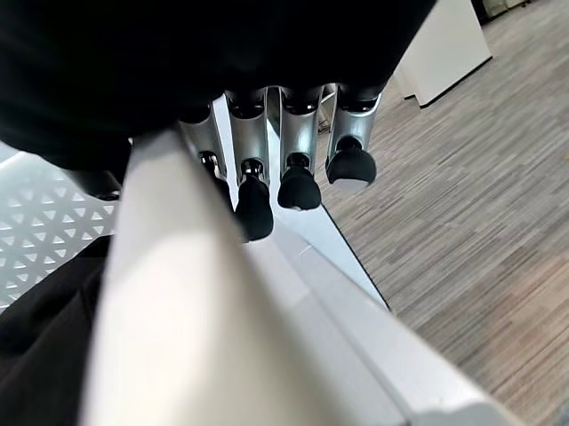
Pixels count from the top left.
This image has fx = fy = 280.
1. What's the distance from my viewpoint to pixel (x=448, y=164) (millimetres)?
Roughly 1409 millimetres from the viewpoint.
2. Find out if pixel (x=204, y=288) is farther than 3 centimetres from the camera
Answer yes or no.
Yes
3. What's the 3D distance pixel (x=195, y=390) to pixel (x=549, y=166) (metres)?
That's roughly 1.483 metres.
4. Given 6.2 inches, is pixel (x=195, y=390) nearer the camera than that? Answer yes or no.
Yes
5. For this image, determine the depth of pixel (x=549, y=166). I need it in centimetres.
It's 105.2 centimetres away.
